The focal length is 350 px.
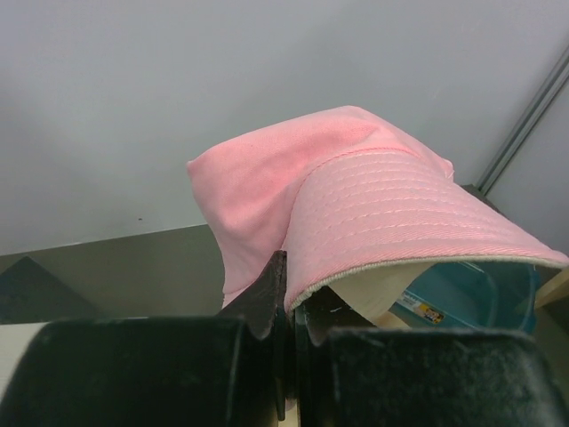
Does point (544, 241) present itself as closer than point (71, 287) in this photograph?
No

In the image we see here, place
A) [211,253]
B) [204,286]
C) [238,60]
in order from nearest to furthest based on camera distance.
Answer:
[238,60] → [204,286] → [211,253]

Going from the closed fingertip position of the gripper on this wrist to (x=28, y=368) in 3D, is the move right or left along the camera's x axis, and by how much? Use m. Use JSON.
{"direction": "left", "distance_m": 0.026}

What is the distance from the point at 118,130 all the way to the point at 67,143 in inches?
2.86

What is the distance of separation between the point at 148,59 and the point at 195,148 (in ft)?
0.506

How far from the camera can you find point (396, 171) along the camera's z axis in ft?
0.397

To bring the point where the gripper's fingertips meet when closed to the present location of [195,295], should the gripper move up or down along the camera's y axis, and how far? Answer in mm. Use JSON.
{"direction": "down", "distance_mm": 118}

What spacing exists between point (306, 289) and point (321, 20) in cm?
50.5

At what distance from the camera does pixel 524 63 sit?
693 mm

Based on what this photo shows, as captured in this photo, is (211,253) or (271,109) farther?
(211,253)

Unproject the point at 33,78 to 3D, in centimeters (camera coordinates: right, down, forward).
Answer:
(-31.4, -16.6, 42.2)

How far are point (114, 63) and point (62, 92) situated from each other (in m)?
0.078

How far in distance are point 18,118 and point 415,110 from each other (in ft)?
2.136

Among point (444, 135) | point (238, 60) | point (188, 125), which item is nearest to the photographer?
point (238, 60)

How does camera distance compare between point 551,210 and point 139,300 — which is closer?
point 139,300

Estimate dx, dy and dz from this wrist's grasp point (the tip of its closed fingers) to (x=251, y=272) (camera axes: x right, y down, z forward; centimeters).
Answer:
(-1.9, 0.9, 2.0)

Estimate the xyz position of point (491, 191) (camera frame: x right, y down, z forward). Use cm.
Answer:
(54.7, -6.0, 93.2)

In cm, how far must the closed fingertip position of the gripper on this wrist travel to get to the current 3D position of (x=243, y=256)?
3.0

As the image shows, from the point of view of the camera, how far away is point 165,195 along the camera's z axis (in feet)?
2.019

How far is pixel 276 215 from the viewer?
0.155 meters

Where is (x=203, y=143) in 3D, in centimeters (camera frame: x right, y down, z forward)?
(-14.1, -11.5, 56.9)

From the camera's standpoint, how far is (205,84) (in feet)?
1.647

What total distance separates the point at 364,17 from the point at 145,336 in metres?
0.582

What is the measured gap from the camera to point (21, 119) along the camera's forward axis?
45.0cm

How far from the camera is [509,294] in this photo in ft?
2.085

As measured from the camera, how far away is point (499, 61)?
0.666 metres

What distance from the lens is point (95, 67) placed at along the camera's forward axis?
1.433 feet
